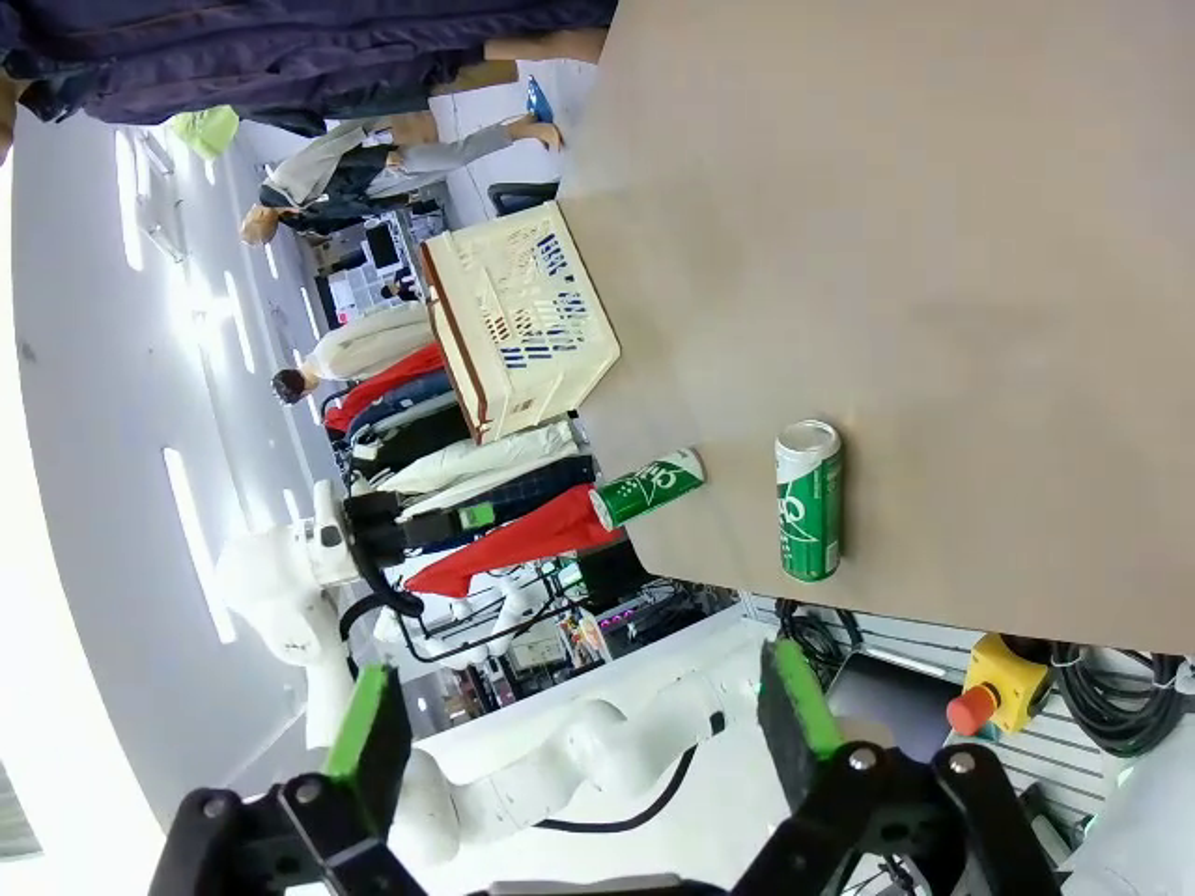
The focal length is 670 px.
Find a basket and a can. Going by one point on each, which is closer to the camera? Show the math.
Basket: pixel (520, 325), depth ≈ 87.9 cm
Can: pixel (807, 447), depth ≈ 51.5 cm
Compare the depths: 51.5 < 87.9
Closer: can
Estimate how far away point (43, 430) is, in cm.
192.5
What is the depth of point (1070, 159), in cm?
22.2
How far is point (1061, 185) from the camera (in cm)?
23.3
